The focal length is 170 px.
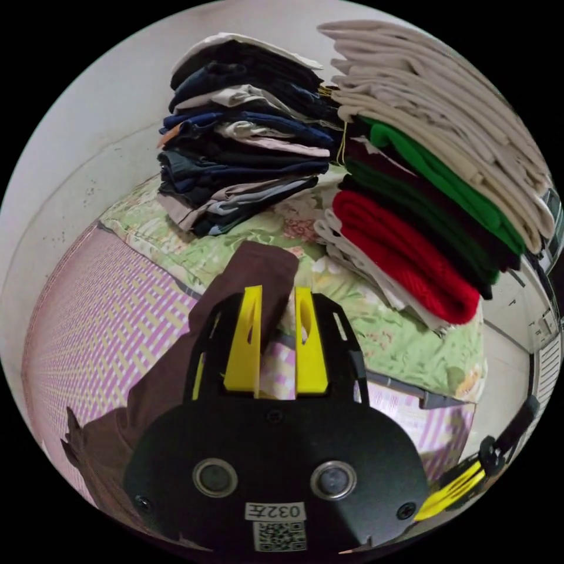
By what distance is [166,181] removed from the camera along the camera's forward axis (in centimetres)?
29.6

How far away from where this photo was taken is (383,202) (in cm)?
19.8
